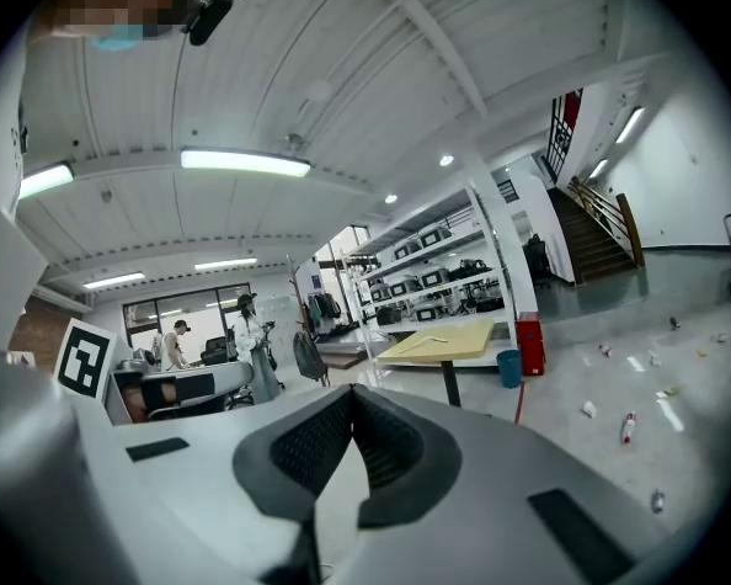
(1) Quick one: depth of pixel 377,189? Use a full sentence.
Solution: The z-distance from the camera to pixel 377,189 is 2.68 m.
(2) So how far away from us is pixel 465,329 in this picture? Use a full sentence.
Solution: The estimated depth of pixel 465,329 from the camera is 1.12 m.
(3) Ranking pixel 321,211 and pixel 362,223 by distance from the camera, which comes out farther? Use a full sentence.
Solution: In terms of distance to the camera, between pixel 321,211 and pixel 362,223 the larger belongs to pixel 362,223.
(4) Where along the depth axis is pixel 254,246, counting from the camera? Use a full sentence.
Solution: Seen from the camera, pixel 254,246 lies at a depth of 3.13 m.
(5) how far between pixel 465,329 and pixel 307,278
Use a full sentence.
Solution: A straight line from pixel 465,329 to pixel 307,278 would be 5.15 m long.
(6) In this image, which is closer: pixel 405,283 or pixel 307,278? Use a full sentence.
Solution: Of pixel 405,283 and pixel 307,278, the lower depth value goes to pixel 405,283.
(7) Checking: how far is pixel 321,211 from pixel 405,283? Use a full sentence.
Solution: From pixel 321,211 to pixel 405,283 it is 2.05 m.
